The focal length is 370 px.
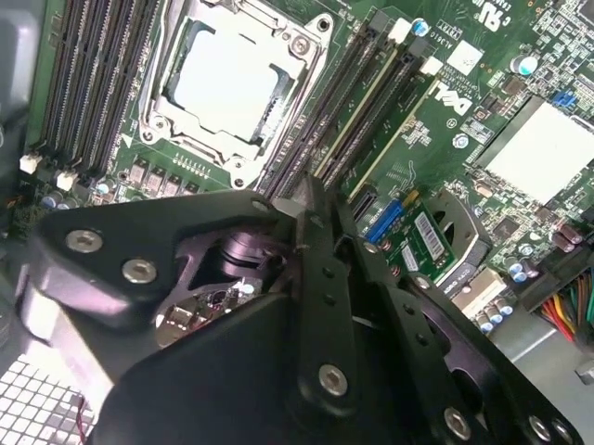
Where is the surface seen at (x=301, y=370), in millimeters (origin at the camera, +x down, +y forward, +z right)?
(26, 64, 1)

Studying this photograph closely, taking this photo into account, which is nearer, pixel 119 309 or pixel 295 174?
pixel 119 309

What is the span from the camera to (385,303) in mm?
97

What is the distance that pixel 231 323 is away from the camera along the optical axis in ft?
0.249

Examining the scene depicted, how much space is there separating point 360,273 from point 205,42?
130 mm

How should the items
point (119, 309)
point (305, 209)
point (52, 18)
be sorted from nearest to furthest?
point (119, 309) → point (305, 209) → point (52, 18)

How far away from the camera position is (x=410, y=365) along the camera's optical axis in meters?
0.077

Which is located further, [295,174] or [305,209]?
[295,174]

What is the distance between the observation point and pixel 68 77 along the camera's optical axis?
0.616 ft

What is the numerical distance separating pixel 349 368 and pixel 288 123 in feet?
0.485

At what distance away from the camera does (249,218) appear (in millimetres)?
109

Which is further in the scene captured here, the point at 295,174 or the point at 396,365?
the point at 295,174

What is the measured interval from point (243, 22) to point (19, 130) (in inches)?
5.54

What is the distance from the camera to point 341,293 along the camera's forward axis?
91 mm

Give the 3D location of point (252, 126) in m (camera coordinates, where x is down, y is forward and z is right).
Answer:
(-0.049, 0.192, -0.022)

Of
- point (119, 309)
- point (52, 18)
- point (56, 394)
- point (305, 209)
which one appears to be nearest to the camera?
point (119, 309)

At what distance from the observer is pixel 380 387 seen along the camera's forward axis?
0.076 m

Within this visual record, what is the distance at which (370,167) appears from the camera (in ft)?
0.593

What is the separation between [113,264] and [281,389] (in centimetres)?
4.0

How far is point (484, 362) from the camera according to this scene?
98 mm

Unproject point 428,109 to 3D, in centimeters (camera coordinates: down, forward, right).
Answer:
(-5.7, 18.9, 6.8)

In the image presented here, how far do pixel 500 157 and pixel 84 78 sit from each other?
8.59 inches

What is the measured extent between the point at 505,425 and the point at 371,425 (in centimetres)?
4.0
